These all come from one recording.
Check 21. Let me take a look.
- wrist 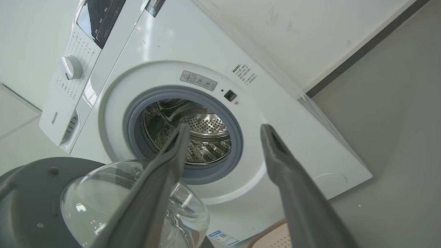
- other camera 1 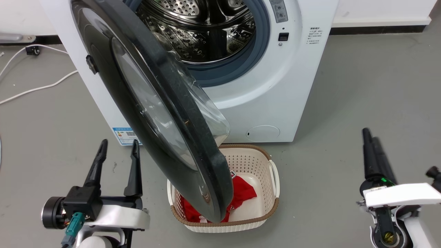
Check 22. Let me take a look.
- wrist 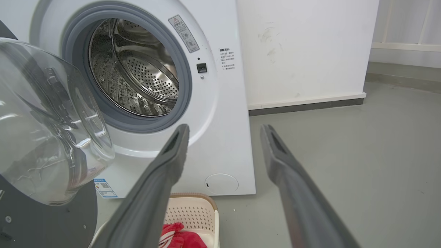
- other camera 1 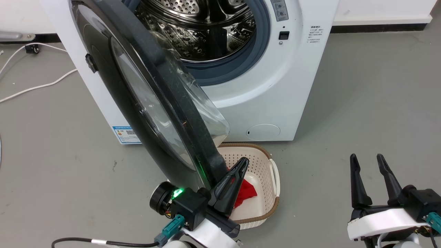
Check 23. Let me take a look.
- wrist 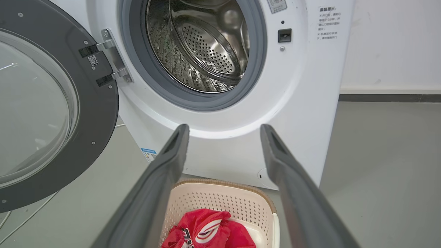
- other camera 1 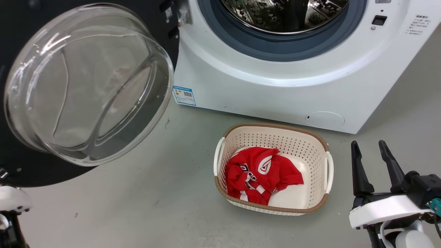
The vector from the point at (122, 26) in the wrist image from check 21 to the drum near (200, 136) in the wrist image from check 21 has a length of 62.1 centimetres.
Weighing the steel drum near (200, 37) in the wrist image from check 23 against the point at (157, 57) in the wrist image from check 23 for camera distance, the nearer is the point at (157, 57) in the wrist image from check 23.
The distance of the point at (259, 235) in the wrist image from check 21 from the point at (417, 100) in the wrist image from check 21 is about 65.0 centimetres.
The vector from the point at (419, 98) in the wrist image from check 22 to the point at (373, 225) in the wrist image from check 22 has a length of 93.9 centimetres.
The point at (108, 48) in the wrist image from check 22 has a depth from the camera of 74.0 centimetres.
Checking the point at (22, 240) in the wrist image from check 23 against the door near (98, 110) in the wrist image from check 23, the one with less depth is the door near (98, 110) in the wrist image from check 23.
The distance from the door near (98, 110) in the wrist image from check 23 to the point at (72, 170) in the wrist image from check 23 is 16.3 centimetres.
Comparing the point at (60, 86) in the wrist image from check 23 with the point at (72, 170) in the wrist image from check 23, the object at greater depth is the point at (72, 170) in the wrist image from check 23.
